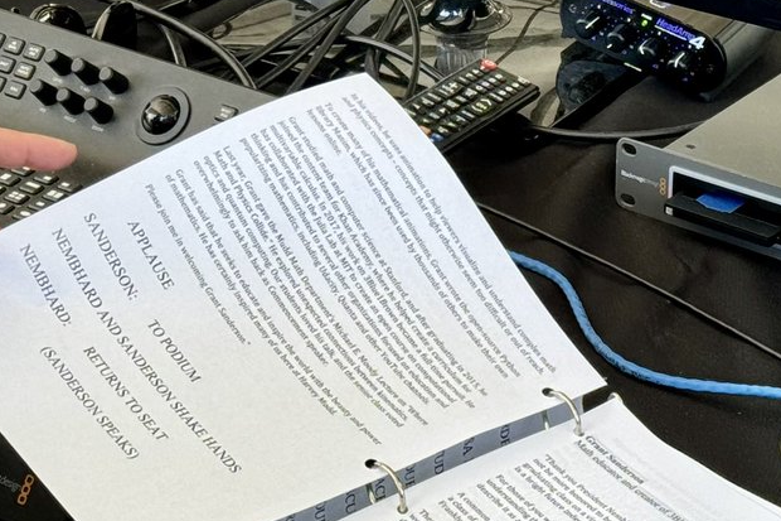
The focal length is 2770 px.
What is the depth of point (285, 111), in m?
1.621
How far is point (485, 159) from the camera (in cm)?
179.2
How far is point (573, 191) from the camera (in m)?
1.742
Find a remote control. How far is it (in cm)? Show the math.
Position in the image: (467, 101)
Opposite edges: (415, 121), (532, 82)
Size in the image = √((532 − 415)² + (121 − 82)²) = 123 px
Actual size ≈ 7.9 cm
Depth = focal length × actual size / size in the image = 2770 × 7.9 / 123 = 177.9 cm
